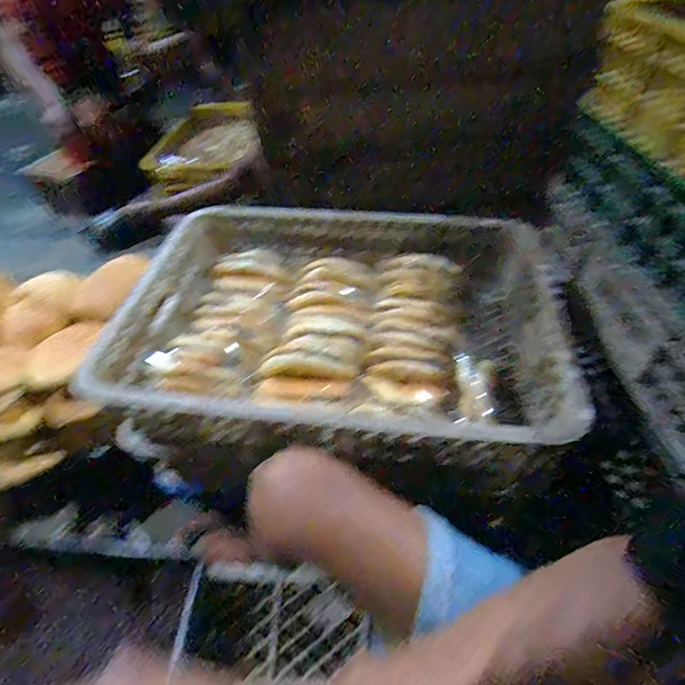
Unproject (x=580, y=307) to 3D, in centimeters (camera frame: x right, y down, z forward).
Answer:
(39.6, -5.8, 69.1)

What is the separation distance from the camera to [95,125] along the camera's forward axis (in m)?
1.61

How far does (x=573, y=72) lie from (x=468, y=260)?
343mm

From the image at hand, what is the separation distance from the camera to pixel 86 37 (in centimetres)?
144.8

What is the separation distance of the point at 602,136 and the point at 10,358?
977mm

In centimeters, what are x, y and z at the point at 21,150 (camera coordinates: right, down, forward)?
(-127.7, -76.4, 164.8)

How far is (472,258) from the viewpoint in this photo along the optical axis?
72.7cm

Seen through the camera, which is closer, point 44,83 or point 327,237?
point 327,237

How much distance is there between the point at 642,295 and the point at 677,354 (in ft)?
0.30

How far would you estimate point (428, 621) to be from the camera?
347mm

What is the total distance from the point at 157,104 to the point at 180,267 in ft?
4.10

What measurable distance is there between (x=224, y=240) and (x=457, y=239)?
16.37 inches

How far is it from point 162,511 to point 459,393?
64.0 cm

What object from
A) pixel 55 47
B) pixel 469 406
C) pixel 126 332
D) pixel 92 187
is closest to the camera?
pixel 469 406

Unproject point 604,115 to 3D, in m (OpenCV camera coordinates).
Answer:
(0.289, -0.250, 0.457)

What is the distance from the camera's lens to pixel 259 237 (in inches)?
30.20

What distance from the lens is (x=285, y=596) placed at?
0.51m

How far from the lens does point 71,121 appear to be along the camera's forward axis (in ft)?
5.13

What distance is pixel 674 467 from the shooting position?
1.831 feet

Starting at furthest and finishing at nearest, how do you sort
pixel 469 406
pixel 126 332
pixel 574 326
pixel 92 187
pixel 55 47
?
pixel 92 187 → pixel 55 47 → pixel 574 326 → pixel 126 332 → pixel 469 406

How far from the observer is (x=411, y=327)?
0.63 meters

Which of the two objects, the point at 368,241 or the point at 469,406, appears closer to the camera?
the point at 469,406

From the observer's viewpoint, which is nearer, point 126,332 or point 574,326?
point 126,332
